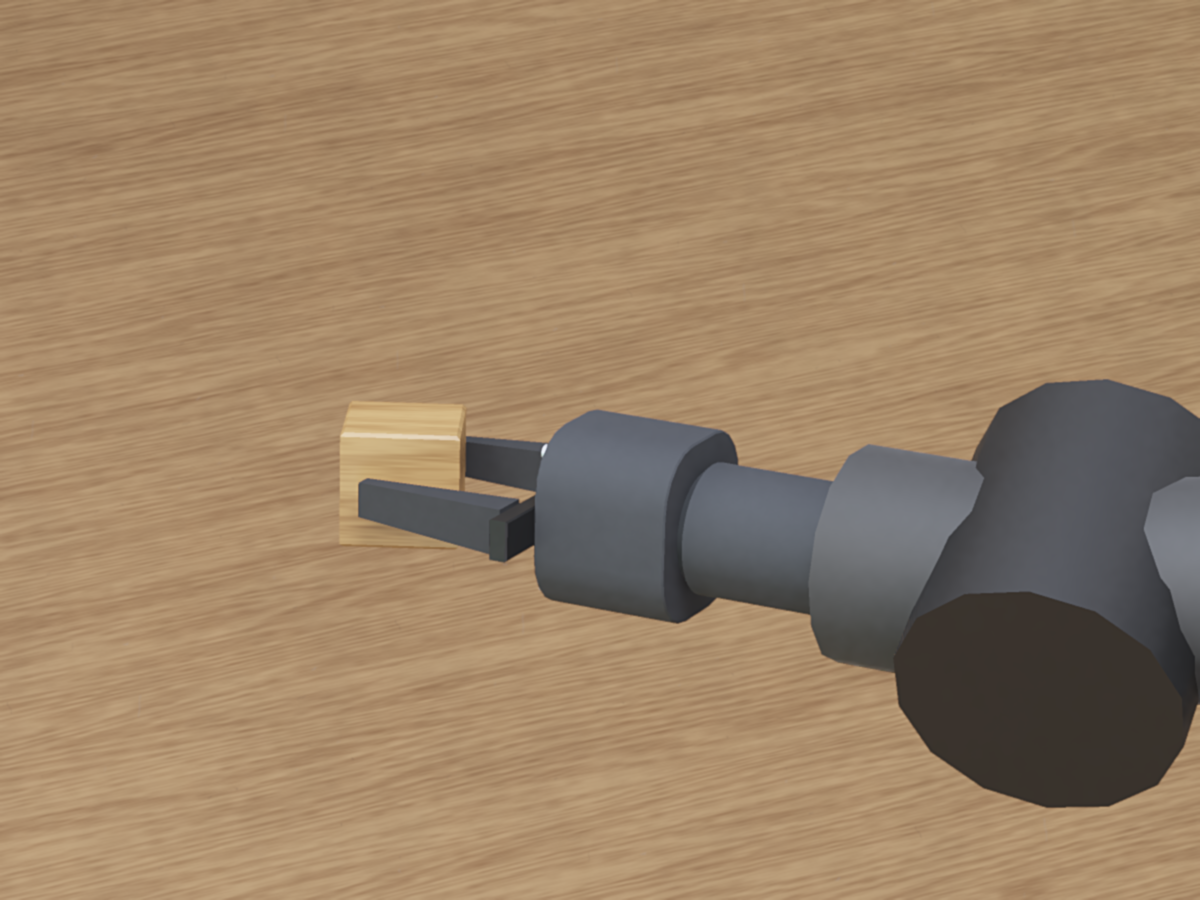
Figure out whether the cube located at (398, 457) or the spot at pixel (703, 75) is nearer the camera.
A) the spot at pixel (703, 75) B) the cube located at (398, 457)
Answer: B) the cube located at (398, 457)
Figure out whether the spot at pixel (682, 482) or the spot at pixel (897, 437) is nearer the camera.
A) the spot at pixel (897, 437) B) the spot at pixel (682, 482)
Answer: B) the spot at pixel (682, 482)
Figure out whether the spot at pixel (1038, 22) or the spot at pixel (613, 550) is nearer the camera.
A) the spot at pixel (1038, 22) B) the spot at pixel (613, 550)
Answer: B) the spot at pixel (613, 550)
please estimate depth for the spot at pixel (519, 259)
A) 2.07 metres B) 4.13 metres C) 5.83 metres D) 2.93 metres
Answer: D) 2.93 metres
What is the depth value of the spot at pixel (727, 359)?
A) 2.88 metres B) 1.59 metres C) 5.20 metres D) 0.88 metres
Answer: A) 2.88 metres
